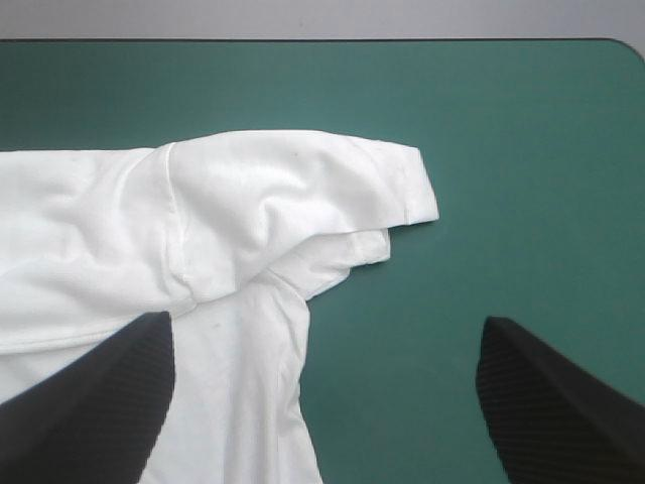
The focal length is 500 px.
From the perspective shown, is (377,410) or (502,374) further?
(377,410)

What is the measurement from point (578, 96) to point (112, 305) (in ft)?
1.16

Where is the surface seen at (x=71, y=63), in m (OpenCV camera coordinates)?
(-0.164, -0.102, 0.328)

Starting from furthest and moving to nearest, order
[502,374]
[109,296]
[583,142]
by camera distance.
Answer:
[583,142] > [109,296] > [502,374]

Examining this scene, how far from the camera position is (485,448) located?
0.30 meters

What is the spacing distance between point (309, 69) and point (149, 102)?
0.361ft

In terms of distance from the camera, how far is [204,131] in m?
0.33

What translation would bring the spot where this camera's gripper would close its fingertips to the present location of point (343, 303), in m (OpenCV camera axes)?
(0.012, 0.020, 0.187)

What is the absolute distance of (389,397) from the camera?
299 millimetres

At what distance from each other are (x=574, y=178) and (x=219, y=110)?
25.1 cm

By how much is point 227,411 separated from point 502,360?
21.6 centimetres

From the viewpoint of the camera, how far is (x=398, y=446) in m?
0.29

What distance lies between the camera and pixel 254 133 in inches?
12.83

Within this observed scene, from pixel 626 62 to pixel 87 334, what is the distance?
16.73 inches

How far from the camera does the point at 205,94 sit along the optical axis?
13.12 inches

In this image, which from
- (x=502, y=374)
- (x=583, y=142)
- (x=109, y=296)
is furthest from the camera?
(x=583, y=142)

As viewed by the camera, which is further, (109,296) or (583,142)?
(583,142)

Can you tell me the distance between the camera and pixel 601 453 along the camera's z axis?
0.07 m

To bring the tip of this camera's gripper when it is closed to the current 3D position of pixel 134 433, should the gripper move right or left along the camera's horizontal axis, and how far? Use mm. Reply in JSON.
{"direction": "left", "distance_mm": 39}

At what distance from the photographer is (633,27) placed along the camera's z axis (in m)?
0.40

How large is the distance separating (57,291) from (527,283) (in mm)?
290

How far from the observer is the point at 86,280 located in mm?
293

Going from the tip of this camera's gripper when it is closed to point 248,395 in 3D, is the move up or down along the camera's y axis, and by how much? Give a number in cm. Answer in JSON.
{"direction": "down", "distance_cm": 7.0}

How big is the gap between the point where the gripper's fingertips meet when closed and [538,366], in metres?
0.05

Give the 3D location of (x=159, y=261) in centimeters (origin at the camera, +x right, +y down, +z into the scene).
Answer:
(-9.7, 2.6, 30.1)

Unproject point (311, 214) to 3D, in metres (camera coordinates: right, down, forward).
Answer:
(-0.006, -0.003, 0.318)

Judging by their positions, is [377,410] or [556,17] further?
[556,17]
